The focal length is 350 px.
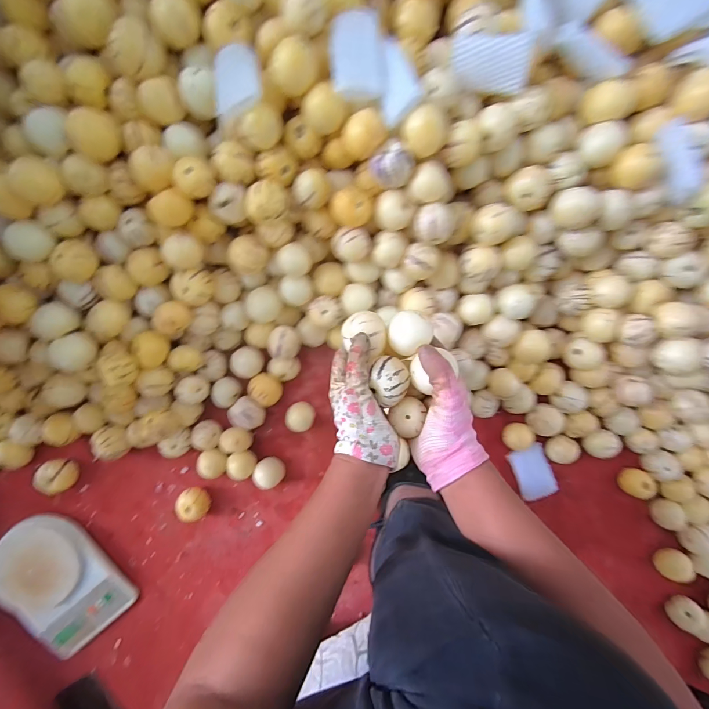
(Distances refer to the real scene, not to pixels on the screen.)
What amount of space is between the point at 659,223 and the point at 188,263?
2.109ft

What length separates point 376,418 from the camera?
0.343m

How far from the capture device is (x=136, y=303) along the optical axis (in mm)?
515

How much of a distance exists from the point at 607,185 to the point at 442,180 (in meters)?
0.230

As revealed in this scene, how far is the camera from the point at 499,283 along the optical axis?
0.538m

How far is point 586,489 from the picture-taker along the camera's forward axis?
23.63 inches

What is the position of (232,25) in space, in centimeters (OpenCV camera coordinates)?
(-14.1, -37.9, 40.2)

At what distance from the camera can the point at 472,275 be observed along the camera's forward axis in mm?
501

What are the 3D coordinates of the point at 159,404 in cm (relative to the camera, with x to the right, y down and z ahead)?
(-31.2, 8.0, 55.8)

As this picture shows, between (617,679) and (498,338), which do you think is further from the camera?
(498,338)

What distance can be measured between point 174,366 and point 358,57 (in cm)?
47.3

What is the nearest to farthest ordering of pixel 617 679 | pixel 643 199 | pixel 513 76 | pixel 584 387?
pixel 617 679 → pixel 513 76 → pixel 643 199 → pixel 584 387

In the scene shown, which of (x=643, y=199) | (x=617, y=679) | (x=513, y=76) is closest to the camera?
(x=617, y=679)

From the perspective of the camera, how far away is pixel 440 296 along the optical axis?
0.530 metres

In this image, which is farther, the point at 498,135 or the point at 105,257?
the point at 105,257

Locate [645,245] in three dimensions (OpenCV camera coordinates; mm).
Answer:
(411, -154, 493)

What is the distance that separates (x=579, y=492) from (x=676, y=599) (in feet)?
0.838

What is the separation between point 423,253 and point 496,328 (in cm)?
16.9

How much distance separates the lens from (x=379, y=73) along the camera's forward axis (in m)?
0.401

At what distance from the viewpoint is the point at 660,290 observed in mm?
497

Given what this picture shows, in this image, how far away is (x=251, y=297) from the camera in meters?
0.527

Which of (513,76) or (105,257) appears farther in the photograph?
(105,257)

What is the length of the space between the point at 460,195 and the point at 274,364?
38.7 centimetres
